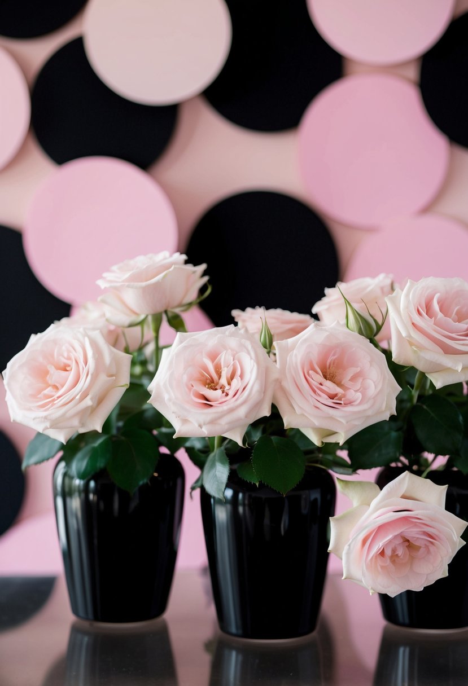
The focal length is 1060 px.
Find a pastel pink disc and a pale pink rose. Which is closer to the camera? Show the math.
Pastel pink disc: at (95, 224), depth ≈ 117.5 cm
Pale pink rose: at (396, 533), depth ≈ 70.5 cm
Comparison: 70.5 < 117.5
Closer: pale pink rose
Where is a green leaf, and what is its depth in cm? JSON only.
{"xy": [132, 458], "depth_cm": 81.6}
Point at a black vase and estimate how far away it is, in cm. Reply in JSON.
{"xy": [268, 555], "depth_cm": 78.6}
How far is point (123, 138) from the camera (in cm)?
117.9
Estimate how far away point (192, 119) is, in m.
1.19
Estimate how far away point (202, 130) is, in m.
1.19
